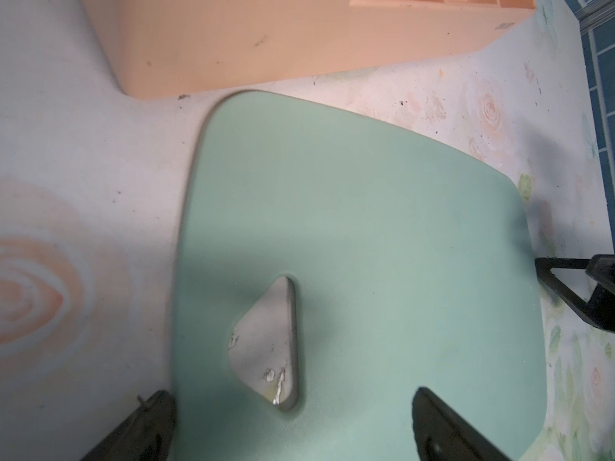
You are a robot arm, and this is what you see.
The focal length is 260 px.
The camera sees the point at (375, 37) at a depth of 13.7 cm.
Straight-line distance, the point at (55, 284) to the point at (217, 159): 7.2 cm.
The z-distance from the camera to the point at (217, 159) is 11.5 cm.
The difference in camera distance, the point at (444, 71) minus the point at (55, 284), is 16.0 cm.
